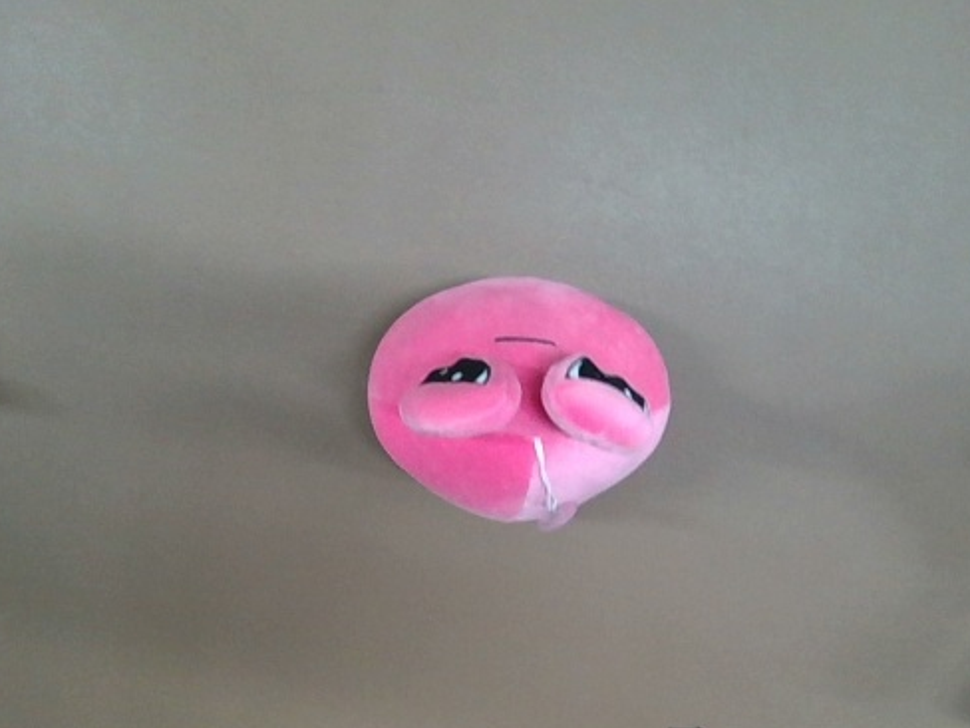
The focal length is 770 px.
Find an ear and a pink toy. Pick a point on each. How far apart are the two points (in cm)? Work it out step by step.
Ear: at (468, 396), depth ≈ 37.0 cm
Pink toy: at (515, 390), depth ≈ 38.5 cm
Gap in the image plane ≈ 2.4 cm
Depth gap = 38.5 - 37.0 = 1.5 cm
Distance = √(gap in the image plane² + depth gap²) = √(2.4² + 1.5²) = 2.8 cm
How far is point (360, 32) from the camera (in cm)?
50.3
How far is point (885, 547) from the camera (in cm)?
57.6
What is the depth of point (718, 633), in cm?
60.5
